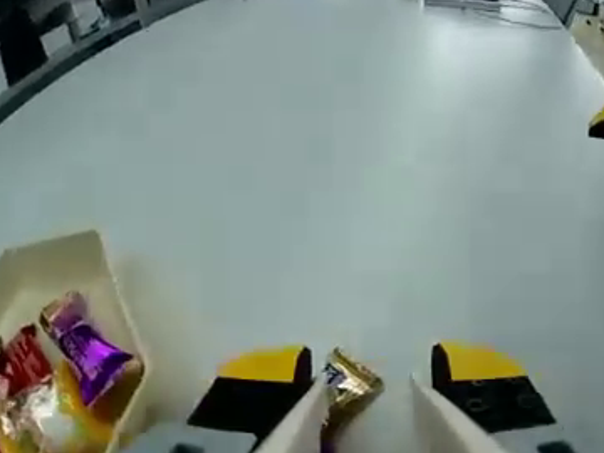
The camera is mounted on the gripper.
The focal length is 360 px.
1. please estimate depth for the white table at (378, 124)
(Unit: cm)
I'd estimate 28.8 cm.
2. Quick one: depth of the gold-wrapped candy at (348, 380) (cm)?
It's roughly 14.5 cm from the lens.
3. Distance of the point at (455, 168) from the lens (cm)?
Close to 23.2 cm.
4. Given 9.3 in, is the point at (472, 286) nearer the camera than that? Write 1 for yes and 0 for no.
1
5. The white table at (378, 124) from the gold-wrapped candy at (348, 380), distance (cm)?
That's roughly 21.5 cm.
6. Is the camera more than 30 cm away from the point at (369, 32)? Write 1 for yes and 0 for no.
1
